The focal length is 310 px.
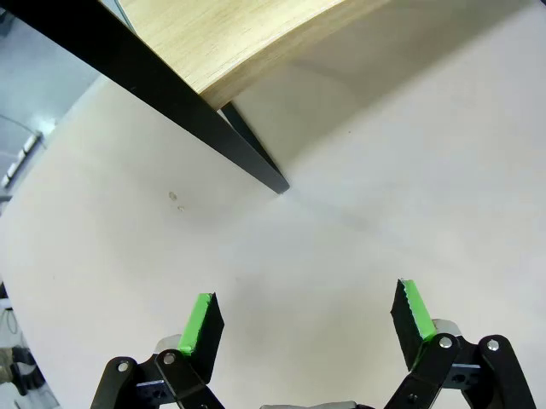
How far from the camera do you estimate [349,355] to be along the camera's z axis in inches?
8.75

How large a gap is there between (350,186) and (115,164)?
227 mm

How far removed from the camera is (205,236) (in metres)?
0.256

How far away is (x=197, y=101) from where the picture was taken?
0.319 ft

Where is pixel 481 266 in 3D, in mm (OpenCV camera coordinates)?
(170, 47, 209)

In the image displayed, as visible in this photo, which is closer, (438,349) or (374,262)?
(438,349)

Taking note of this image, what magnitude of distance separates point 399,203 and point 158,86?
20.1cm

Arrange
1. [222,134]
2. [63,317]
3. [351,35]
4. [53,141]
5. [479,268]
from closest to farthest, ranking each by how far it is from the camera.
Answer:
[222,134], [479,268], [351,35], [63,317], [53,141]

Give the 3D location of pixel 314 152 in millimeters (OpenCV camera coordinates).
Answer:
(33, -46, 246)

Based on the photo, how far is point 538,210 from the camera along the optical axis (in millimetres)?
201

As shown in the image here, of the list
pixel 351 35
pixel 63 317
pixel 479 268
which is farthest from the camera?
pixel 63 317

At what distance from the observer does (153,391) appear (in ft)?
0.277

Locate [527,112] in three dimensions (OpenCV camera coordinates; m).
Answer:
(0.241, -0.091, 0.210)

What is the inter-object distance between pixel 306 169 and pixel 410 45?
0.157 m

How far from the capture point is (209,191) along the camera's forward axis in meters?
0.259

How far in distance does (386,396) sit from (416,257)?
0.120m

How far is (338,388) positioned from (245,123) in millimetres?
239

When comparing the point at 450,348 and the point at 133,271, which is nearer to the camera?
the point at 450,348

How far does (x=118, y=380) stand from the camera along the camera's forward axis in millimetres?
76

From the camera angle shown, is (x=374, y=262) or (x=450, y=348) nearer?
(x=450, y=348)

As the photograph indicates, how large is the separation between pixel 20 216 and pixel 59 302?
0.445 feet

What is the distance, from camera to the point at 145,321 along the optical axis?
0.259 metres

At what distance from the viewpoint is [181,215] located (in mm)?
262
